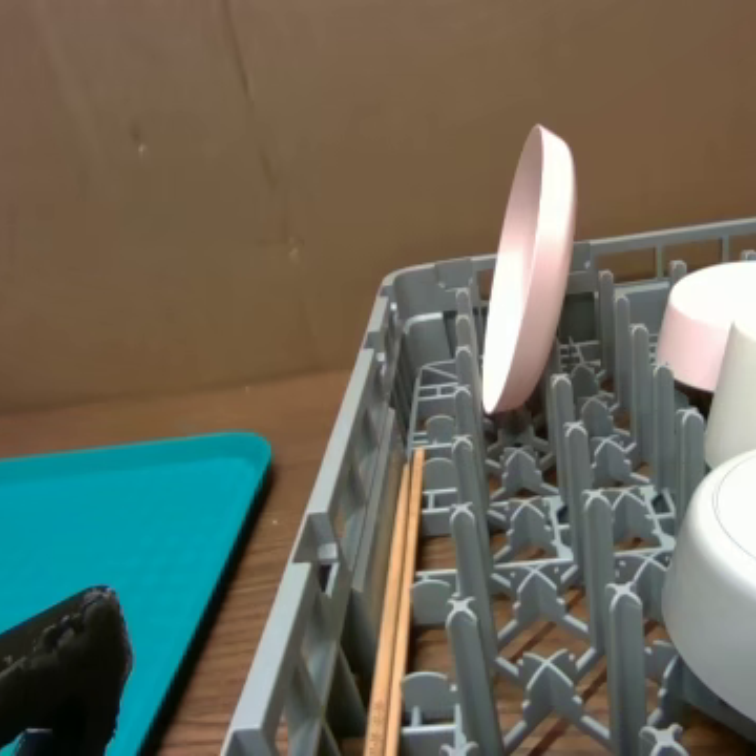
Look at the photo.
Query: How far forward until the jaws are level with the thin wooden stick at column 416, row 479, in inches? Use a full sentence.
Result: The axial distance from the jaws to the thin wooden stick at column 416, row 479 is 11.2 in.
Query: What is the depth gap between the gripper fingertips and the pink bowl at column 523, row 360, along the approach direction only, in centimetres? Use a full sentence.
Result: Depth-wise, along the approach, the pink bowl at column 523, row 360 lies in front of the fingers by 27.2 cm.
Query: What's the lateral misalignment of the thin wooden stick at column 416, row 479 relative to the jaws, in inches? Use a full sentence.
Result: The left-right offset of the thin wooden stick at column 416, row 479 with respect to the end effector is 0.9 in to the left.
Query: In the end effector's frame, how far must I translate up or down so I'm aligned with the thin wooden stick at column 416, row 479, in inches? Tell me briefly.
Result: Move the gripper 6.4 in down.
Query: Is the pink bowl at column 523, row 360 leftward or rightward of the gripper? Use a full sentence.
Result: Measured against the claw, the pink bowl at column 523, row 360 lies right.
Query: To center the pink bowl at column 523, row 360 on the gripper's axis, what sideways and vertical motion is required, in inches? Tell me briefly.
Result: Shift 1.5 in to the right and 3.0 in down.
